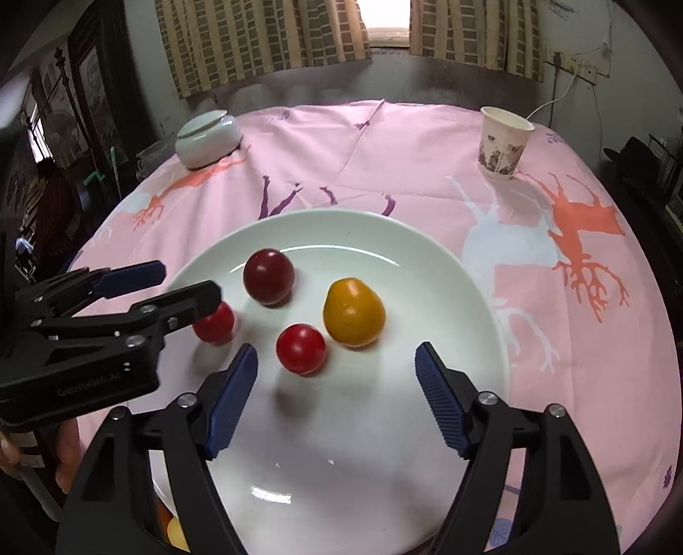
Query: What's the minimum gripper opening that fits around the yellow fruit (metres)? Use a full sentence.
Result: From the image, the width of the yellow fruit is estimated at 0.039 metres.
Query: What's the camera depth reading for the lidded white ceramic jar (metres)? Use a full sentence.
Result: The range from the camera to the lidded white ceramic jar is 0.388 metres.
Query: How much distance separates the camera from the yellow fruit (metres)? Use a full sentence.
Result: The yellow fruit sits 0.151 metres from the camera.
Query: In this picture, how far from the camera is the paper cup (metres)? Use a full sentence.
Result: The paper cup is at a depth of 0.235 metres.
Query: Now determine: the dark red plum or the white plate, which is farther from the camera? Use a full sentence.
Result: Given the dark red plum and the white plate, the farther one from the lens is the dark red plum.
